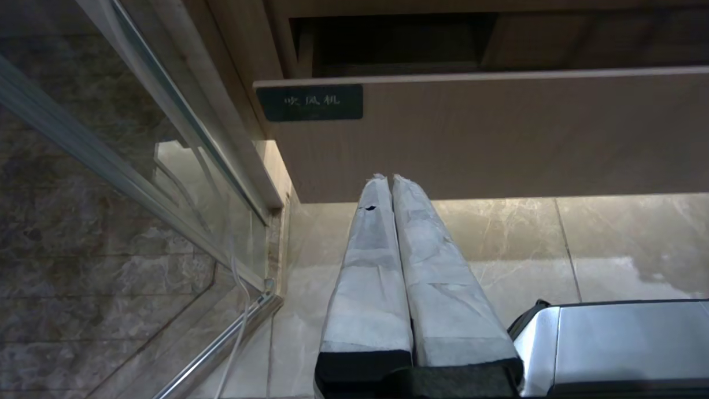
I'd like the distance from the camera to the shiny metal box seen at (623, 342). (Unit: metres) ~0.410 metres.
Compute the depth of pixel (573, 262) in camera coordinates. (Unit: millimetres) ~743 millimetres.
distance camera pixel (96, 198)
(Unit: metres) ~0.785 metres.
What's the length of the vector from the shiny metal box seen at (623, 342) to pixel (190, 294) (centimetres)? ~66.5 centimetres.
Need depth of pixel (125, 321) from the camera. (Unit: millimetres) ~660 millimetres.
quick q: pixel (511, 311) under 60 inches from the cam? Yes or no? Yes.
